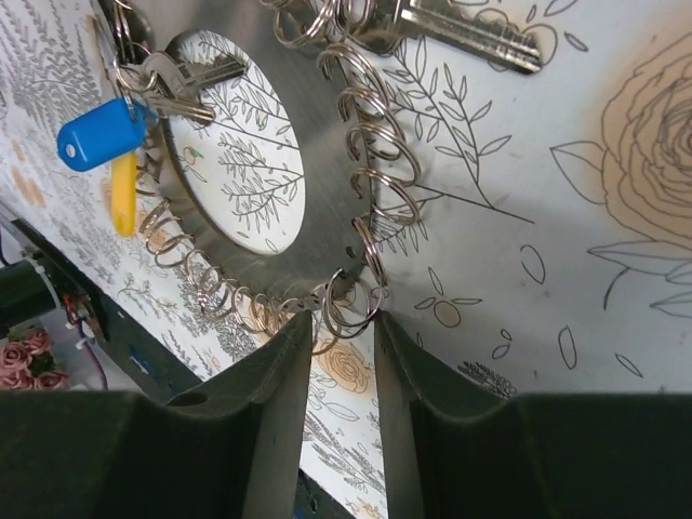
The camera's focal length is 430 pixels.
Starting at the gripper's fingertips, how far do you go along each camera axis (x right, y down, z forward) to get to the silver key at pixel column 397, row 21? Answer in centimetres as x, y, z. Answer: 1.4, -7.7, -4.9
